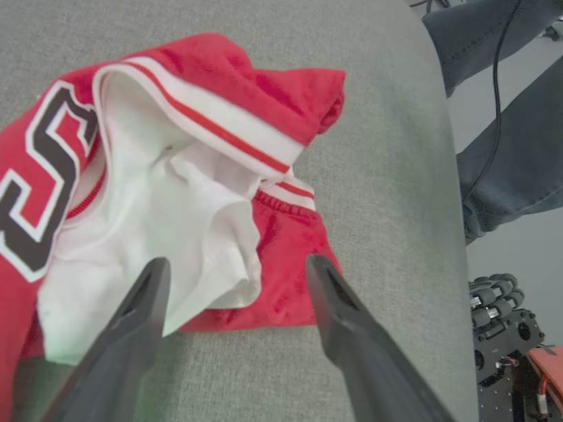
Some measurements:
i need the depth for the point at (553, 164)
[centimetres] about 50.8 cm
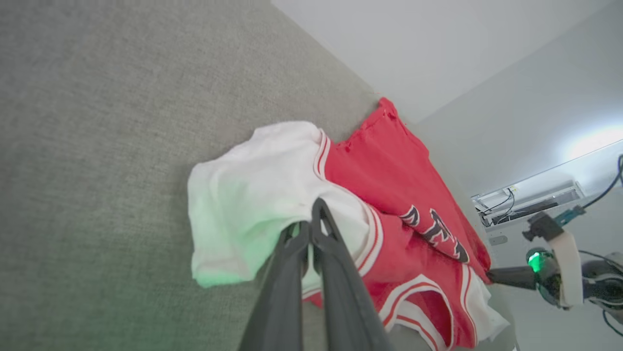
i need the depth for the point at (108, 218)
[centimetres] about 11.1 cm
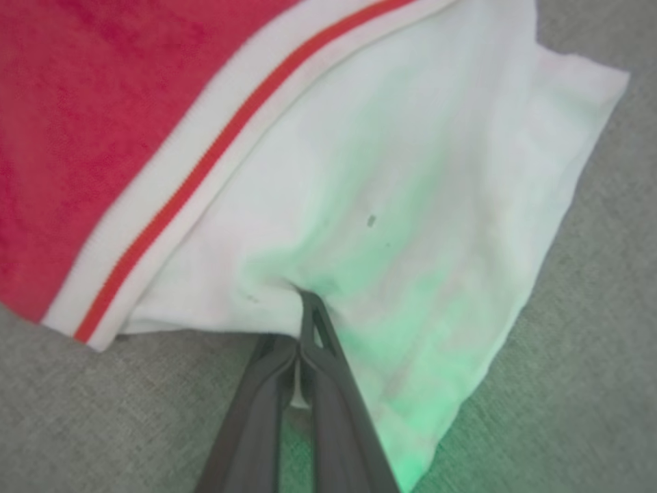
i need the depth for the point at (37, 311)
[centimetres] about 8.2 cm
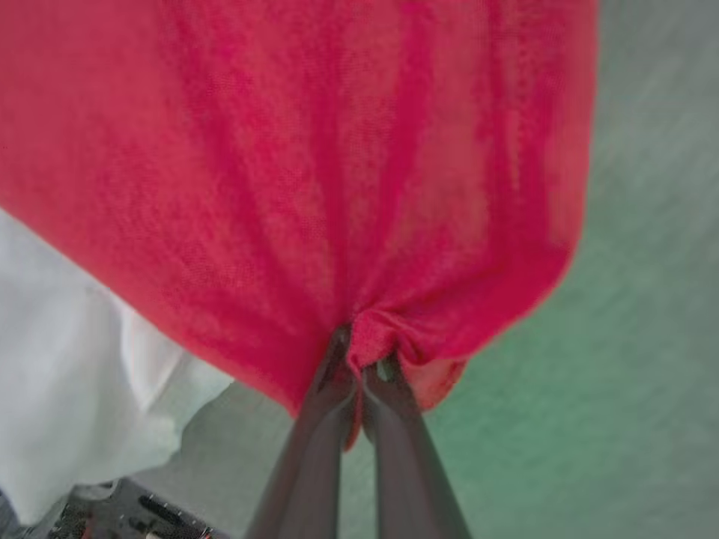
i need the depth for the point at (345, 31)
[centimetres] about 9.1 cm
